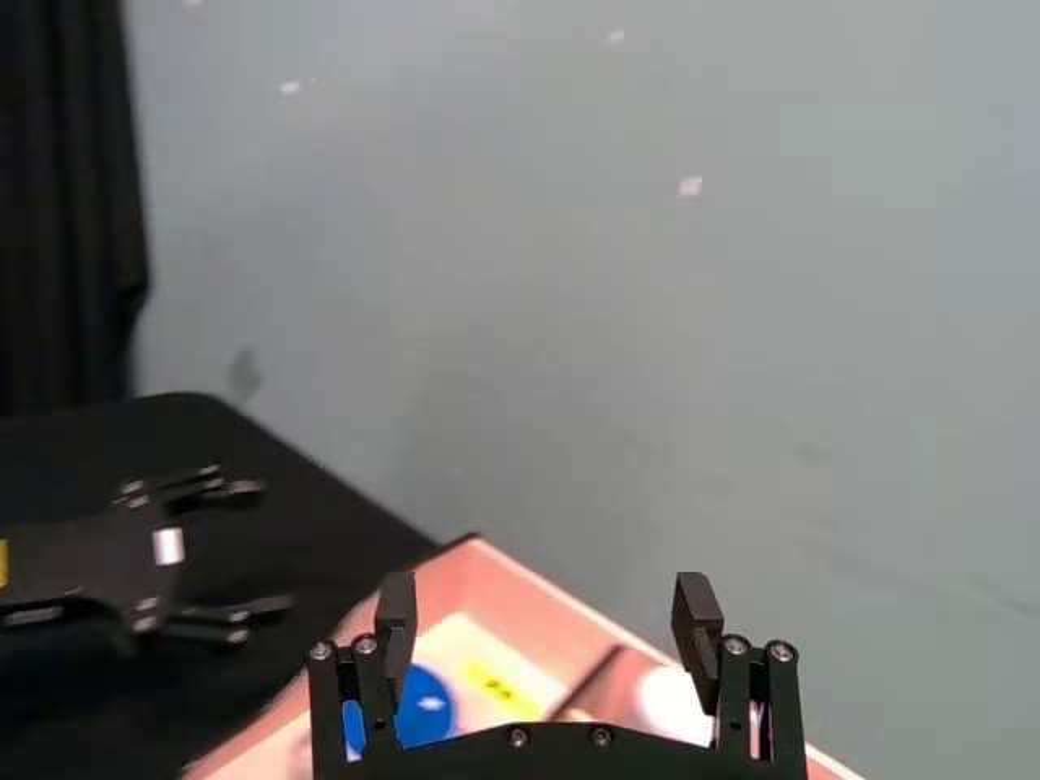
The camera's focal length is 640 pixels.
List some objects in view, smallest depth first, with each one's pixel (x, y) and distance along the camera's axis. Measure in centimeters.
white round object: [668, 704], 22.6 cm
blue round lid: [426, 714], 26.5 cm
pink box: [509, 642], 38.2 cm
black curtain: [73, 277], 79.7 cm

